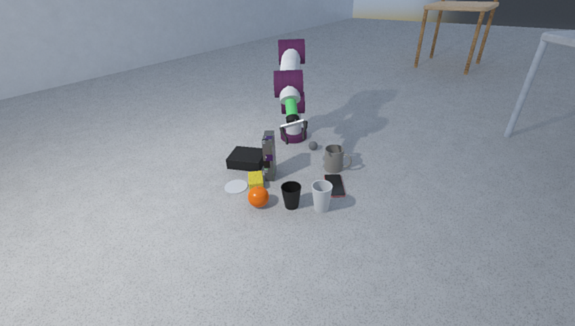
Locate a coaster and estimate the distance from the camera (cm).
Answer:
[236,187], 115.8 cm

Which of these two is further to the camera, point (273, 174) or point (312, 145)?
point (312, 145)

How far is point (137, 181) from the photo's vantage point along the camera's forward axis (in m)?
1.220

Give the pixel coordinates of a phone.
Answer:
[336,185]

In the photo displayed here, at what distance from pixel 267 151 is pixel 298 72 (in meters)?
0.313

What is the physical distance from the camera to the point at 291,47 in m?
1.205

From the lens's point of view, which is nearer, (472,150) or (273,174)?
(273,174)

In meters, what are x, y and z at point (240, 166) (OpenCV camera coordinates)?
(-0.197, 0.016, 1.253)

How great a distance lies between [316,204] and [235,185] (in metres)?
0.343

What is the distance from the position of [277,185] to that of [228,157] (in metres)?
0.256

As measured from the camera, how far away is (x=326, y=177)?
118.3 centimetres

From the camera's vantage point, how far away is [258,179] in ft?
3.741

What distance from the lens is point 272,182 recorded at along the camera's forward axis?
3.881ft

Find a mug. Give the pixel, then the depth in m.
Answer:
(335, 159), 1.186 m

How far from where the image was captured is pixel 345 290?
770 millimetres

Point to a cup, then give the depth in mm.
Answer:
[321,196], 973 mm

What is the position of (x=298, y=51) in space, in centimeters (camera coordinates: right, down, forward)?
(4.2, -44.7, 120.8)

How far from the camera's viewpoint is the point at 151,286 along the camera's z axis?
79.9 centimetres

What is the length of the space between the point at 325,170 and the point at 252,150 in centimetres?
33.1

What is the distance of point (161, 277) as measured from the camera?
2.701ft

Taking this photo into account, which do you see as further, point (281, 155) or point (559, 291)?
point (281, 155)
